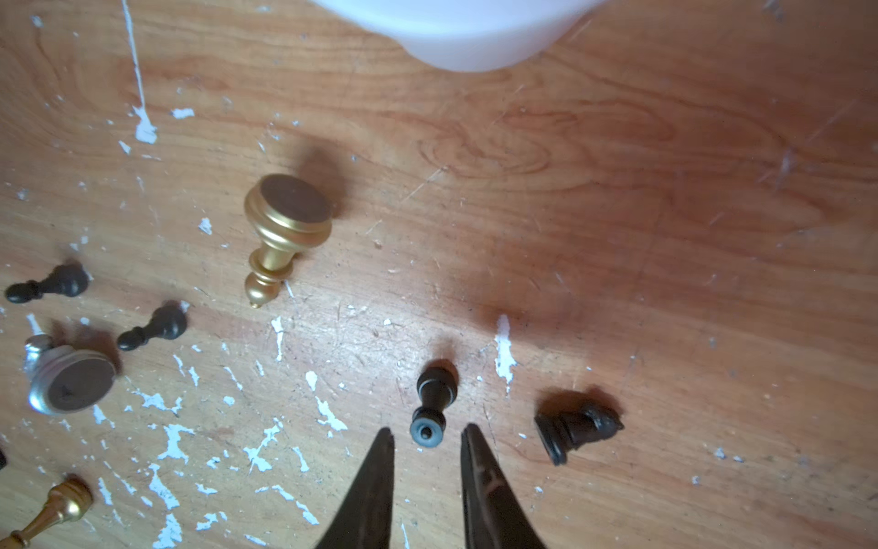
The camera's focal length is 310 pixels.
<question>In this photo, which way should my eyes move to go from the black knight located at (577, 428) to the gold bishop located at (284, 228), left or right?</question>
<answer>left</answer>
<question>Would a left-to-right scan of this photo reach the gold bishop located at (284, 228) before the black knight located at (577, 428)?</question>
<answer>yes</answer>
